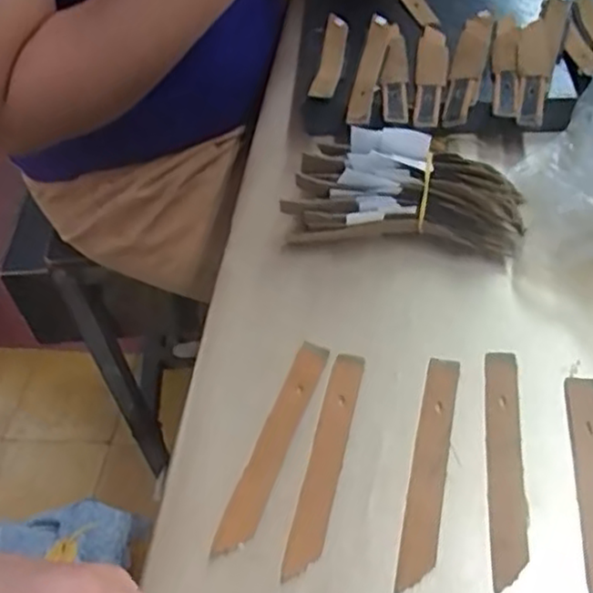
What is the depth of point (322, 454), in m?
0.345
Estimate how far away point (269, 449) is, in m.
0.349
